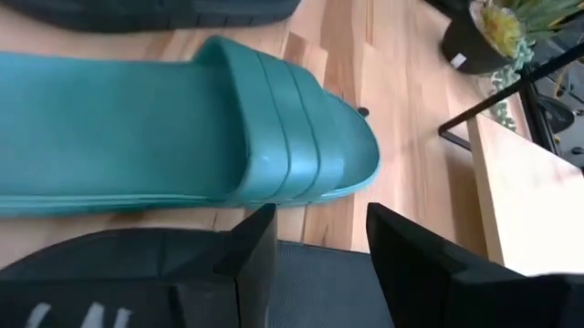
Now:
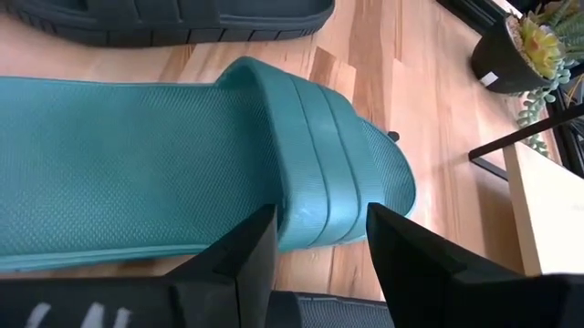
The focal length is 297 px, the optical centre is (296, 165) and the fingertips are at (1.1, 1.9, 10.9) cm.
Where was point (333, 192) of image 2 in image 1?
[294, 150]
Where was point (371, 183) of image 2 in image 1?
[333, 145]
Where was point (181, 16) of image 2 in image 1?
[159, 3]
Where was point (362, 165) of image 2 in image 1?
[324, 129]
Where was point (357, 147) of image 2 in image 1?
[319, 114]
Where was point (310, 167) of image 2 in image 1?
[272, 127]
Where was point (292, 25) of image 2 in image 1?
[264, 12]
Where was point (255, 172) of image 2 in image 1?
[227, 137]
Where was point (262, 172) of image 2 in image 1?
[233, 137]
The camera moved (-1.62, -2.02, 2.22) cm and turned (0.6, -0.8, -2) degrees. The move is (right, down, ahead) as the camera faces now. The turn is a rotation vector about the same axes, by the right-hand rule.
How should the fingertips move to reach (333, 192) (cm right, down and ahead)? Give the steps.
Same point in image 1: (294, 150)
Lens distortion: small
Without the rotation = (294, 150) rotated by (-0.6, 0.8, 2) degrees = (299, 153)
Disparity in y = 153 − 192 = -39 px
Pixels from centre = 153 − 165 = -12 px
Depth = (focal length × move down − pixels from centre × move ahead) / disparity = (297 × (-2.02) − (-12) × 2.22) / (-39) = (-599.94 − (-26.64)) / (-39) = -573.3 / (-39) = 14.7 cm
Right of the camera = (x − centre x) × depth / focal length = (333 − 296) × 14.7 / 297 = 1.8 cm
Down from the camera = (y − centre y) × depth / focal length = (192 − 165) × 14.7 / 297 = 1.3 cm
Offset = (right, down, depth) − fingertips = (1.8, 1.3, 14.7) − (1.1, 1.9, 10.9) = (0.7, -0.6, 3.8) cm
Between the fingers? no
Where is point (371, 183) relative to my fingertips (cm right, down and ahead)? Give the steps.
Same point in image 1: (333, 145)
Lens distortion: small
Without the rotation = (333, 145) rotated by (-0.6, 0.8, 2) degrees = (338, 149)
Disparity in y = 149 − 183 = -34 px
Pixels from centre = 149 − 165 = -16 px
Depth = (focal length × move down − pixels from centre × move ahead) / disparity = (297 × (-2.02) − (-16) × 2.22) / (-34) = (-599.94 − (-35.52)) / (-34) = -564.42 / (-34) = 16.6 cm
Right of the camera = (x − centre x) × depth / focal length = (371 − 296) × 16.6 / 297 = 4.2 cm
Down from the camera = (y − centre y) × depth / focal length = (183 − 165) × 16.6 / 297 = 1.0 cm
Offset = (right, down, depth) − fingertips = (4.2, 1.0, 16.6) − (1.1, 1.9, 10.9) = (3.1, -0.9, 5.7) cm
Between the fingers? no
